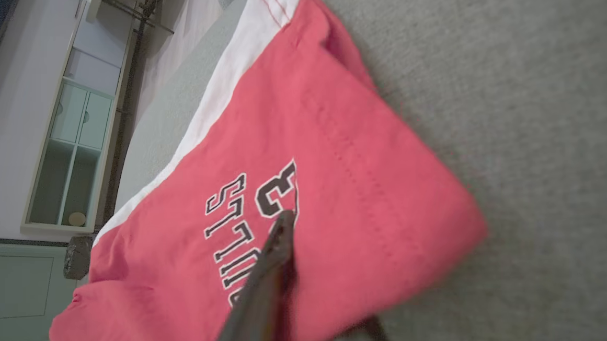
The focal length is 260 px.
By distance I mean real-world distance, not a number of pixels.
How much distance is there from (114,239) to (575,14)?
0.849ft

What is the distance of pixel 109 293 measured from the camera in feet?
0.503

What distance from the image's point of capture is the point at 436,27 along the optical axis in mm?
91

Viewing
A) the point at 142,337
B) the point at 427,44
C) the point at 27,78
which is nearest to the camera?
the point at 427,44

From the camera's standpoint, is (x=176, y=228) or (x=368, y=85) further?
(x=176, y=228)

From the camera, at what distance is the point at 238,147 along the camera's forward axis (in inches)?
5.16

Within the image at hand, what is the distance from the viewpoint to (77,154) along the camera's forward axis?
169.6 centimetres

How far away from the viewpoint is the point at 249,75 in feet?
0.455

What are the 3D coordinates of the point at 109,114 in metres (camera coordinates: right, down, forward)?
(-1.396, -0.407, 1.861)

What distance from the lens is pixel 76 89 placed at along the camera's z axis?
174.3cm

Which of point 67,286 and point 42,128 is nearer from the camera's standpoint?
point 42,128

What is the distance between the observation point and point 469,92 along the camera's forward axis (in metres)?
0.079

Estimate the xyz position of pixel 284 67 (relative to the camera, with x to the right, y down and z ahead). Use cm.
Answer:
(-0.9, -4.7, 12.3)

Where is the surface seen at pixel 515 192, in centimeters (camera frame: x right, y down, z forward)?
(5.4, 0.6, 6.5)

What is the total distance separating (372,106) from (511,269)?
0.059 metres

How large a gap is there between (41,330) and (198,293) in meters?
3.279

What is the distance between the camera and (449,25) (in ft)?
0.290

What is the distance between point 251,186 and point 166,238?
0.071 m

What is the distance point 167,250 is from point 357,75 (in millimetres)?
134

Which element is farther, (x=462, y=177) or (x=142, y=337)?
(x=142, y=337)

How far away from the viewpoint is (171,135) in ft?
0.868

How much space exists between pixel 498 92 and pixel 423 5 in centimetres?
4.6

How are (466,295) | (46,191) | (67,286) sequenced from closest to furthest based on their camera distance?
(466,295), (46,191), (67,286)
